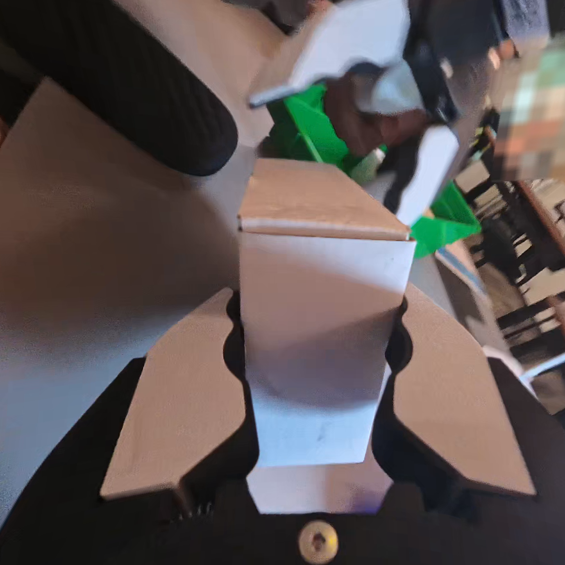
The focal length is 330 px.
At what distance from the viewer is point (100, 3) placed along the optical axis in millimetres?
323

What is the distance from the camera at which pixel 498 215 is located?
471.3cm

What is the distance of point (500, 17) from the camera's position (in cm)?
18.7

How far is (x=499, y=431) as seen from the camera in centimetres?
6.3

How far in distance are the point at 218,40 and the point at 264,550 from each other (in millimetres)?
568

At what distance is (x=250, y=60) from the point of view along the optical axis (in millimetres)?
518

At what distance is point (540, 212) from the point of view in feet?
5.266

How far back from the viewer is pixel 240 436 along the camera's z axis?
0.069m

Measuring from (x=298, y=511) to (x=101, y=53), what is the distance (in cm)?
36.2

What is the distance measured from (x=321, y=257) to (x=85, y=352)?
14.9cm

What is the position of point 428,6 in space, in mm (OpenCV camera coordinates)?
(75, -137, 172)

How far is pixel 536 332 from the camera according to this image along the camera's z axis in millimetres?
3586

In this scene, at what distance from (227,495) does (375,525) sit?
2.6 cm

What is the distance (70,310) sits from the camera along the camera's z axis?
0.625 ft

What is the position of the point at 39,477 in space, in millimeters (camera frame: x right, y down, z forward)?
(-45, 37, 64)

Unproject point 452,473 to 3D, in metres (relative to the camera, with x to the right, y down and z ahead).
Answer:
(0.032, 0.036, 0.056)

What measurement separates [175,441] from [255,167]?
0.499ft

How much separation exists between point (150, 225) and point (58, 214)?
5.3 cm
